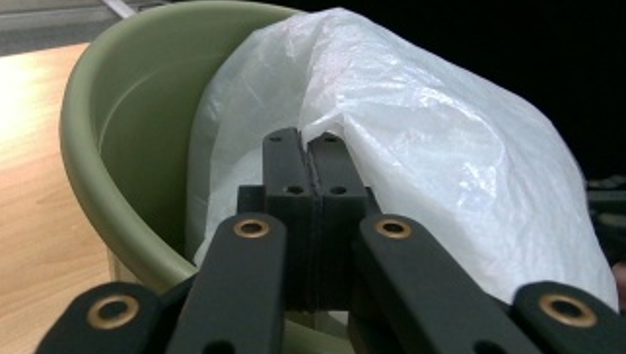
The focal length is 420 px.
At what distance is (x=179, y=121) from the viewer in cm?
24.1

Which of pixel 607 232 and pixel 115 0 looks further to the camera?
pixel 115 0

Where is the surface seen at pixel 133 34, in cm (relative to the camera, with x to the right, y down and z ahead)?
(-8.0, -6.4, 18.1)

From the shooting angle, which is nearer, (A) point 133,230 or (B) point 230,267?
(B) point 230,267

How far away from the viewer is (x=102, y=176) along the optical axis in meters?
0.117

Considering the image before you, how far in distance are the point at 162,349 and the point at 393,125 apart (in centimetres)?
8.7

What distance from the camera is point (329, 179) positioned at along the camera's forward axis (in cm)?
9.4

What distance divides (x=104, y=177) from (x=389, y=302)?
9.1cm

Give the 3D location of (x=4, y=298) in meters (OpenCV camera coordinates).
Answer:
(-0.206, 0.082, 0.263)

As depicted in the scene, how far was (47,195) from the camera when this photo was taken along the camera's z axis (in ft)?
1.081

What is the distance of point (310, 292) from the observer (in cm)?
9.1

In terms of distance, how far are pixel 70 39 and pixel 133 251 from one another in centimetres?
176.3

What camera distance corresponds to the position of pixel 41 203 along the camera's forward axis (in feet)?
1.059

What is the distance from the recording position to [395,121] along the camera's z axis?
124mm

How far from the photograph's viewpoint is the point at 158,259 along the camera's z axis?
4.14 inches

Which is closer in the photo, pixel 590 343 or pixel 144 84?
pixel 590 343

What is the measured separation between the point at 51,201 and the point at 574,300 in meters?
0.364

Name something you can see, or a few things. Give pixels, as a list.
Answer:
- bag (446,156)
